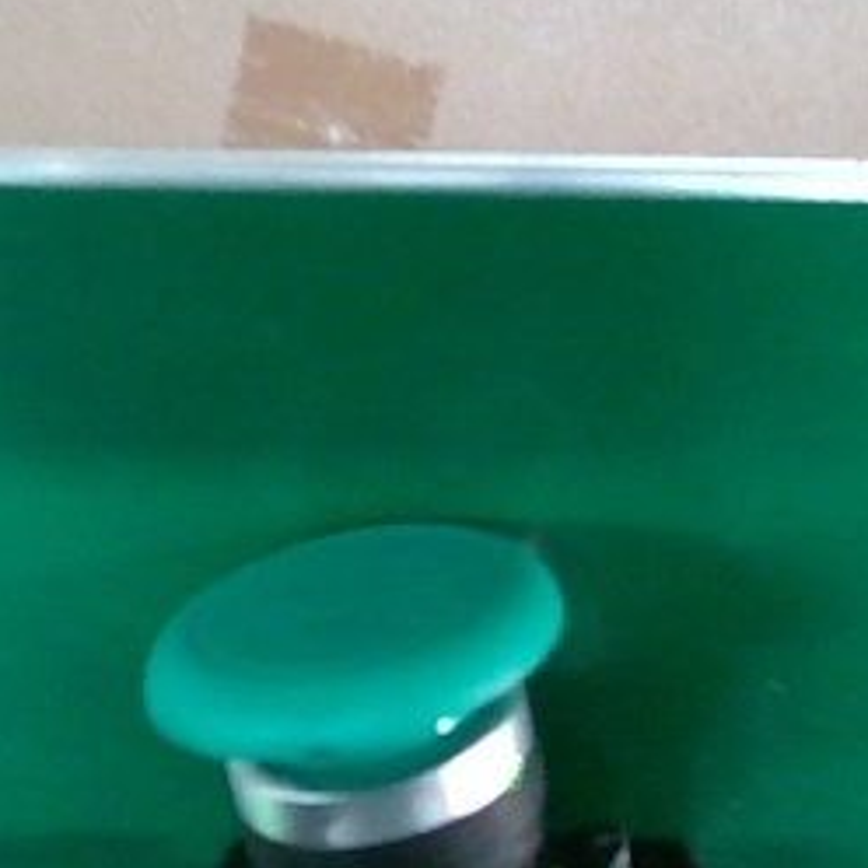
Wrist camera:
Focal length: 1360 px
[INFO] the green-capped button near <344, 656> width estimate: 36mm.
